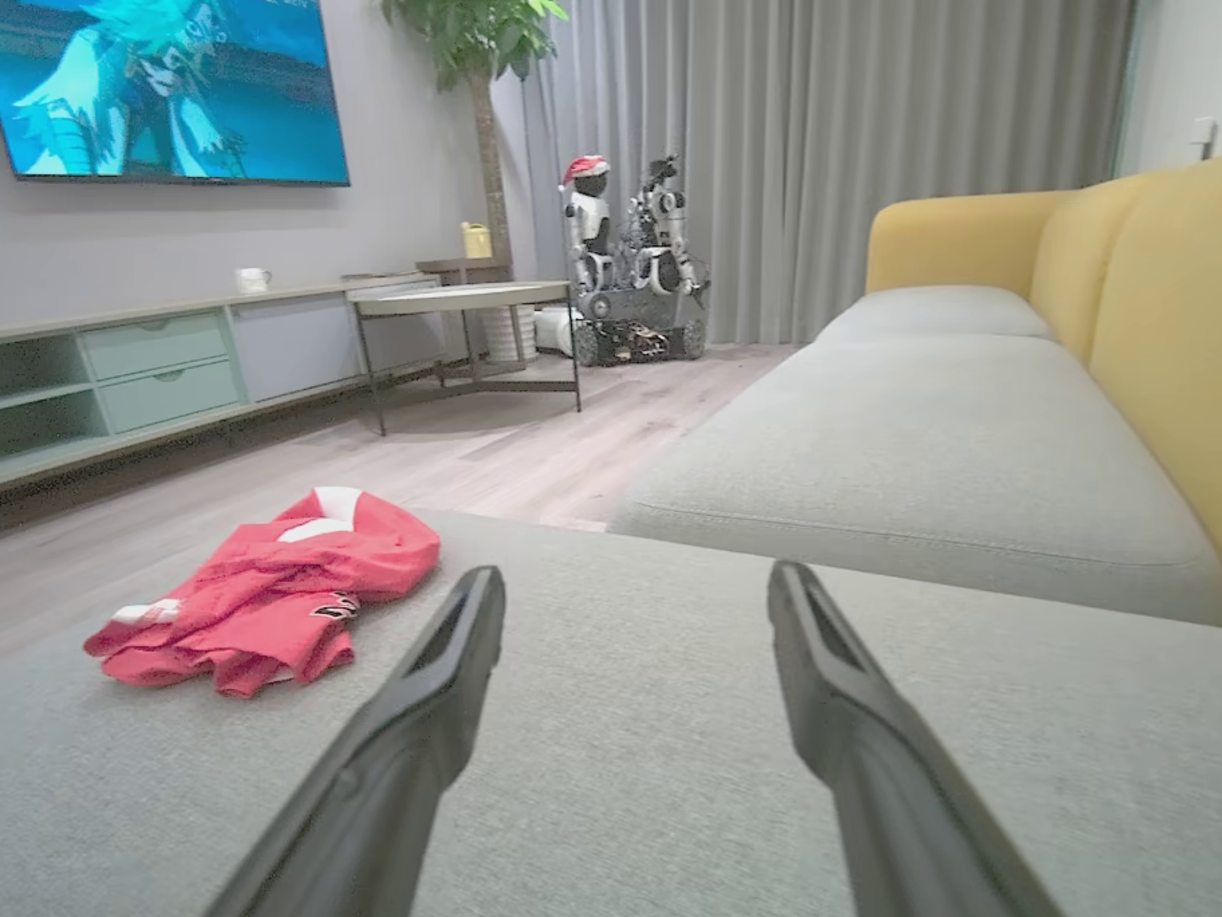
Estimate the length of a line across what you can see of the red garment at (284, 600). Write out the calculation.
Physical size: about 20.2 cm
Opposite edges: (163, 685), (409, 514)
Apparent size = sqrt((409 - 163)^2 + (685 - 514)^2) = 300 px
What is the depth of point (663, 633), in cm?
36.5
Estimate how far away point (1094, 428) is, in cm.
75.8
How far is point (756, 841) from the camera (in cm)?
23.5
